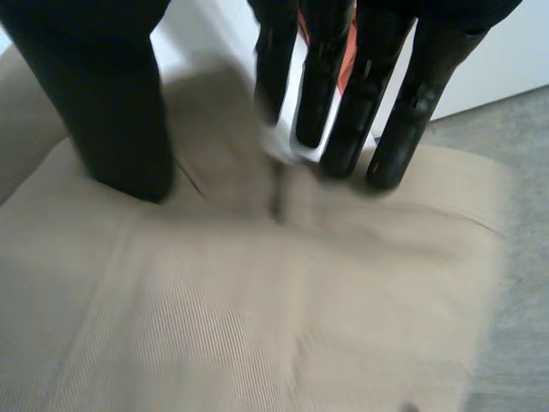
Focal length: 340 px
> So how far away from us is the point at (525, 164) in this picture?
That's 654 millimetres.
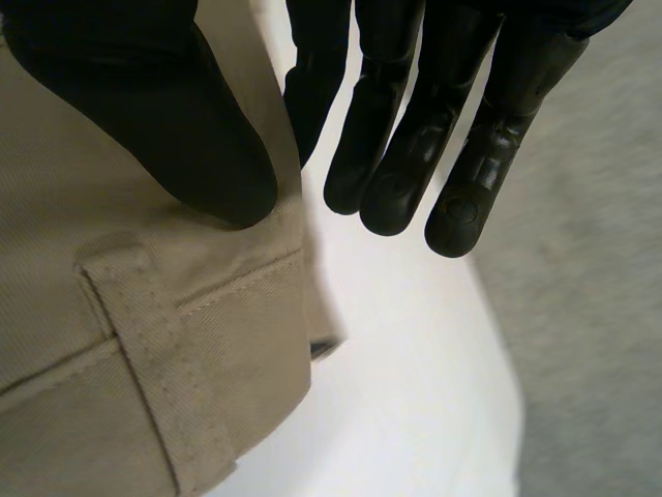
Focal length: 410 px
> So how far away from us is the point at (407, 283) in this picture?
That's 419 millimetres.
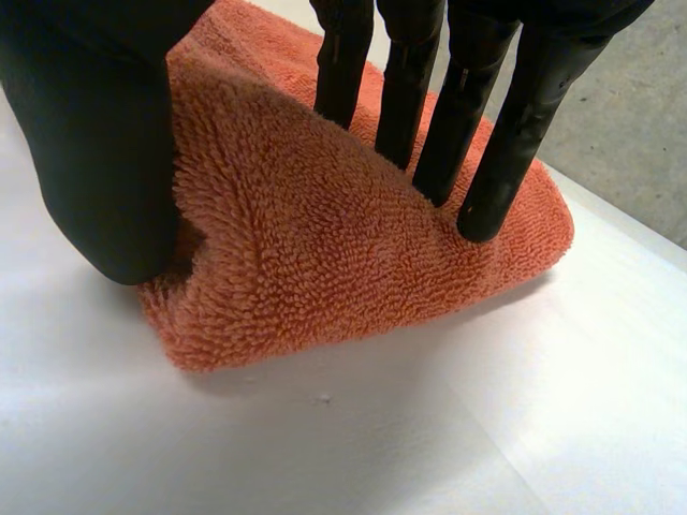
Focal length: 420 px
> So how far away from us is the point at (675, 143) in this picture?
That's 521 millimetres.
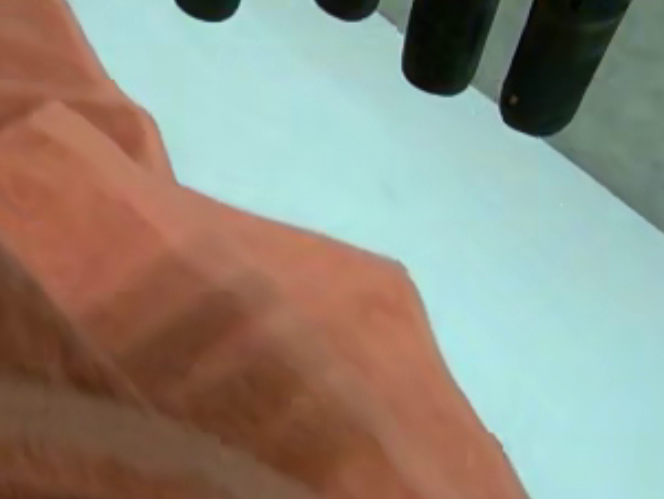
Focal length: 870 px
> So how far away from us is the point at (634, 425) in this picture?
That's 416 millimetres.
